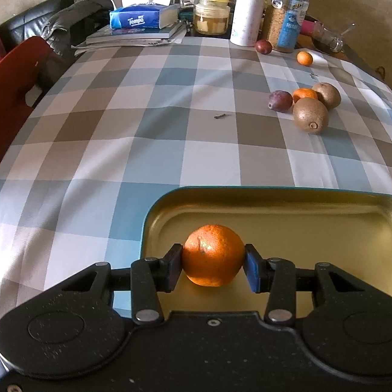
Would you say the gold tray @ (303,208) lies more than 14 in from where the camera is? No
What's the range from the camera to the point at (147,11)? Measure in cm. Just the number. 41.1
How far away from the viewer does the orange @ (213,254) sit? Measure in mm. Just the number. 129
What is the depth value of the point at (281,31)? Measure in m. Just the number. 0.395
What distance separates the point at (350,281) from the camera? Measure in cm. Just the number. 7.1
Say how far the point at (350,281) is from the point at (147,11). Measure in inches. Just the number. 24.8
